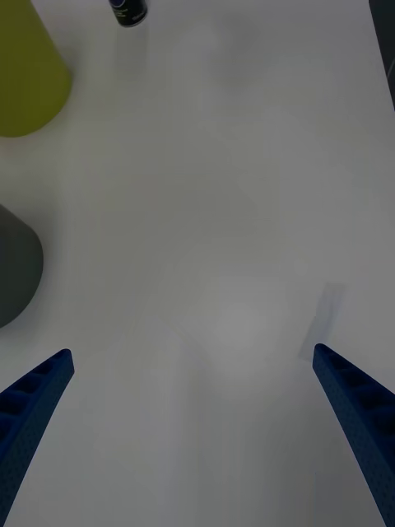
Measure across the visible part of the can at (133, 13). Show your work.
Actual span ≈ 5.2 cm
Edge pixels: (113, 13), (146, 13)
Span in pixels = 146 - 113 = 33 px
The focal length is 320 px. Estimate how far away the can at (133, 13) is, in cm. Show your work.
Distance from the camera = focal length × actual span / span in pixels = 320 × 5.2 / 33 = 50.4 cm
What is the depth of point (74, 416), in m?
0.348
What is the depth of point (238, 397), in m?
0.321
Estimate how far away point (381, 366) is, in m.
0.303
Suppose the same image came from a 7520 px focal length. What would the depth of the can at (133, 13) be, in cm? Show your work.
Distance from the camera = focal length × actual span / span in pixels = 7520 × 5.2 / 33 = 1185.0 cm
